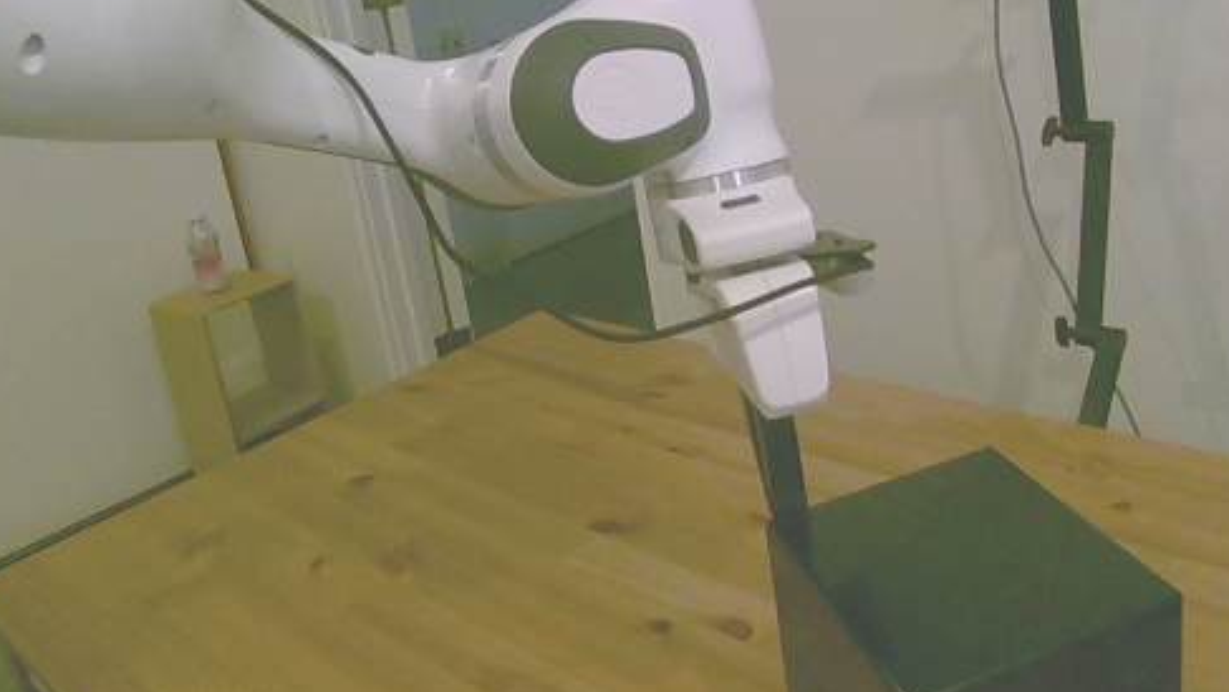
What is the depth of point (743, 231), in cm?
50.5
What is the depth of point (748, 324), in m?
0.496
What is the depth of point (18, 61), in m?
0.362
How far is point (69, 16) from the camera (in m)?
0.365
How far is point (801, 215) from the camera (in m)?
0.513
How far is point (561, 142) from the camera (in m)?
0.482
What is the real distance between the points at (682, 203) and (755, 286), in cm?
7.5
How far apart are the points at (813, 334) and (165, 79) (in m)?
0.314
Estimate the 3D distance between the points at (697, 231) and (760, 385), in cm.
8.6
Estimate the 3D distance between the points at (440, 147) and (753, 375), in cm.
22.3
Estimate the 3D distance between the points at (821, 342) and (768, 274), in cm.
4.3
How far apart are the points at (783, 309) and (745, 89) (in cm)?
12.7
